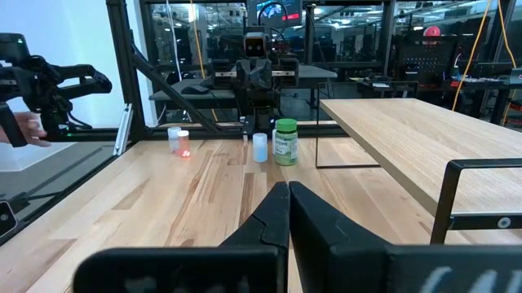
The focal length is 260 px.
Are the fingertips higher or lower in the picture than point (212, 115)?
lower
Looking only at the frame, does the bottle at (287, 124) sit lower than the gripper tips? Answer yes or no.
no
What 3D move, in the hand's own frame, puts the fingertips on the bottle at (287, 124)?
3.4cm to the right, 9.4cm down, 43.6cm forward
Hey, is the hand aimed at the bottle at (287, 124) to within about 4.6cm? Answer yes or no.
no
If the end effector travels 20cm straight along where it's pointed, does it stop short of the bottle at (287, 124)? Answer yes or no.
yes
